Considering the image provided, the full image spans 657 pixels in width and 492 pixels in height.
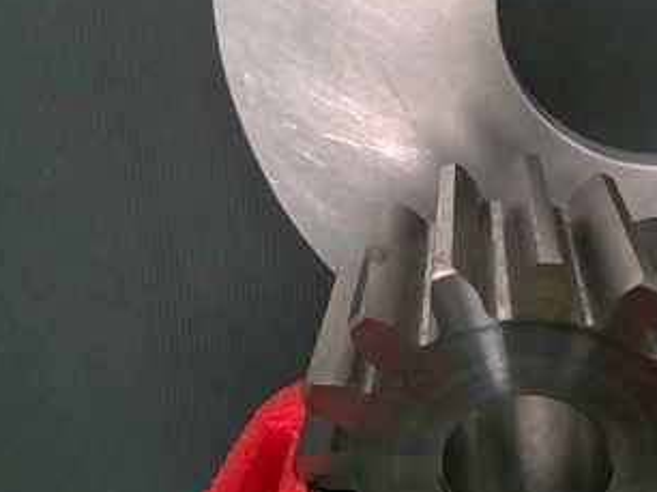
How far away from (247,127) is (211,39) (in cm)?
1.6

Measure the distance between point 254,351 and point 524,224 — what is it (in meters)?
0.085

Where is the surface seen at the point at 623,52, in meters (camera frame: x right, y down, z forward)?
(0.045, -0.029, 0.121)

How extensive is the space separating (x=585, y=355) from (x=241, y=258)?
0.087 m

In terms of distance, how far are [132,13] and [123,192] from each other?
0.031 m

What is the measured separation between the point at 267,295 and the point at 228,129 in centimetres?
3.0

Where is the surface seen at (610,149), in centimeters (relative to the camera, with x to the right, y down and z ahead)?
(4.5, -1.5, 12.6)

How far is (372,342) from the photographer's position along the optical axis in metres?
0.072

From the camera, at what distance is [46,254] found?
156 millimetres

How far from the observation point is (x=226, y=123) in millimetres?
139

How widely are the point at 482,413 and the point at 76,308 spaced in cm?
10.1

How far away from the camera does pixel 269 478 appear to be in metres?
0.081

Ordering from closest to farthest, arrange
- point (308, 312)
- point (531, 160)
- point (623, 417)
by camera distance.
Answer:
point (623, 417)
point (531, 160)
point (308, 312)

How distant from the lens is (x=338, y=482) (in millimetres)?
78

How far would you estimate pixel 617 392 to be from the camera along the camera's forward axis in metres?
0.070

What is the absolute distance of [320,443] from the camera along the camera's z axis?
3.04 inches

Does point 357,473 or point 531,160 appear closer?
point 357,473

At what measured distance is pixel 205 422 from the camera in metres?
0.162

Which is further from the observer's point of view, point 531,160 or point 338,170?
point 338,170

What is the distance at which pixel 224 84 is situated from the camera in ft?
0.447

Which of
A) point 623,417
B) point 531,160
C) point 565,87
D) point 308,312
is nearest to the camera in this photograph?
point 623,417

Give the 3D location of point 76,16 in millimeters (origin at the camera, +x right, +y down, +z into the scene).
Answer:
(-40, -37, 138)

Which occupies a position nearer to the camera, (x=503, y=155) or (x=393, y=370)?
(x=393, y=370)
